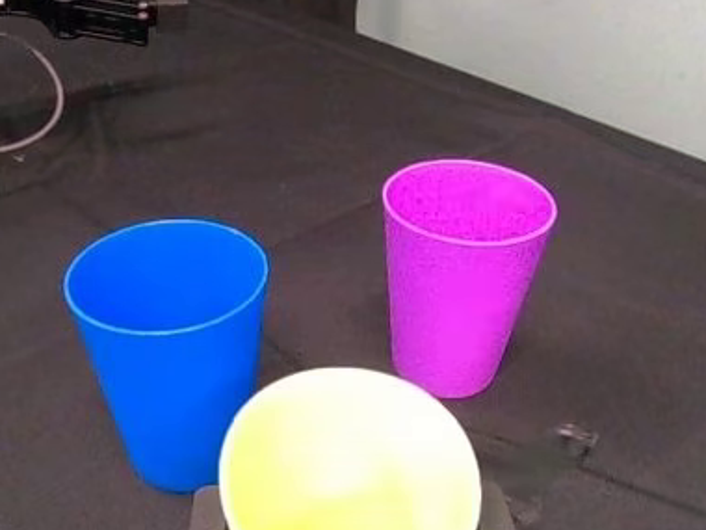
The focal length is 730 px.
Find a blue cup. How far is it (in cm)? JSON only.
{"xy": [164, 294], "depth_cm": 26.9}
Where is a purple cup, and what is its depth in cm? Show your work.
Position in the image: (469, 224)
Endpoints: (470, 160), (470, 395)
Size in pixels = 395 − 160 = 235 px
Physical size ≈ 9.6 cm
Depth = focal length × physical size ÷ size in pixels = 730 × 9.6 ÷ 235 = 29.8 cm
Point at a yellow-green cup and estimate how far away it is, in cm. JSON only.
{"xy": [350, 471], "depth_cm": 18.4}
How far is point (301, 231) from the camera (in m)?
0.41
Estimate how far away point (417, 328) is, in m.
0.28
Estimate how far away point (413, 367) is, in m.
0.30
